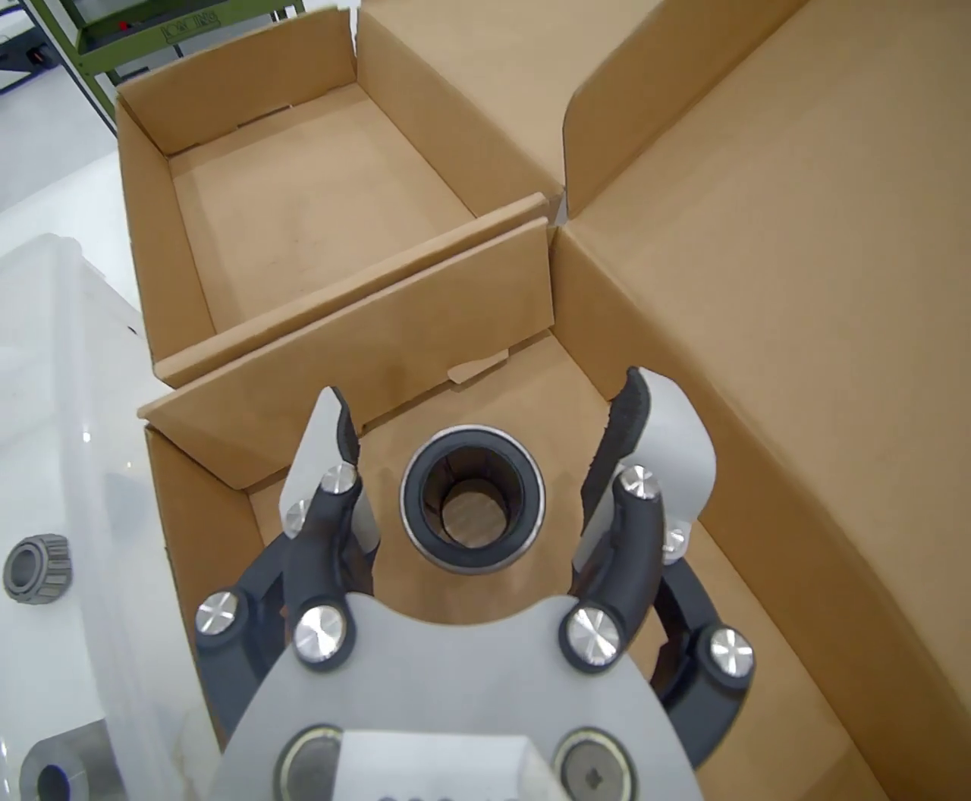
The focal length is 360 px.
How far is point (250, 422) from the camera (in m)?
0.169
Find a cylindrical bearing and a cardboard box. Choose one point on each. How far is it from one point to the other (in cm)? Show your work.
Cylindrical bearing: at (480, 466), depth ~ 15.1 cm
Cardboard box: at (278, 196), depth ~ 28.9 cm
Difference across the image ~ 24.6 cm
Depth difference = 28.9 - 15.1 = 13.8 cm
Total distance = sqrt(difference across the image**2 + depth difference**2) = sqrt(24.6**2 + 13.8**2) = 28.2 cm
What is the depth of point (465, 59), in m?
0.237
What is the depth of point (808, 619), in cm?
13.2
